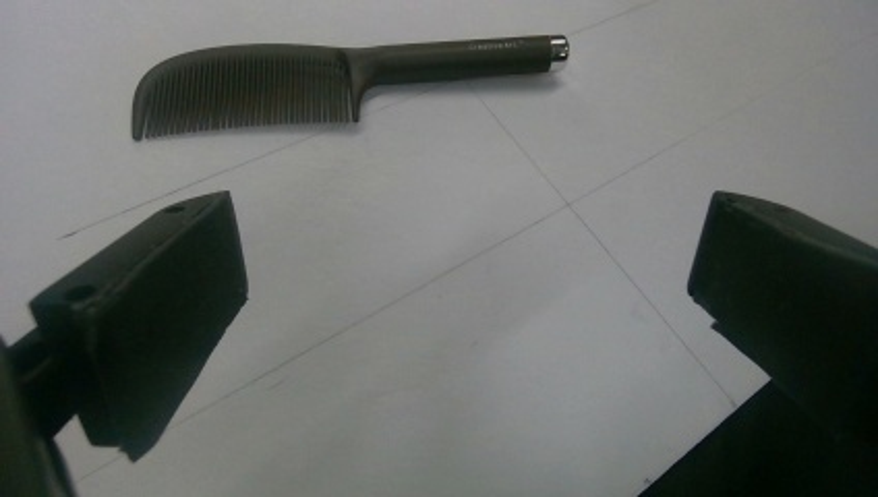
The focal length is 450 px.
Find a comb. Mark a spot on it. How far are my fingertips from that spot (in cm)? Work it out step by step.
Where the fingertips would meet: pixel (459, 229), depth ≈ 10.8 cm
Comb: pixel (243, 85), depth ≈ 21.9 cm
Forward = object depth - fingertip depth = 21.9 - 10.8 = 11.1 cm
Right of the fingertips ≈ -10.1 cm
Down from the fingertips ≈ -7.5 cm
Distance = sqrt(forward^2 + right^2 + down^2) = sqrt(11.1^2 + (-10.1)^2 + (-7.5)^2) = 16.8 cm
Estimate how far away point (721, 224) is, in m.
0.081
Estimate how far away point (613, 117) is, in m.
0.240
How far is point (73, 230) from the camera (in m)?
0.184
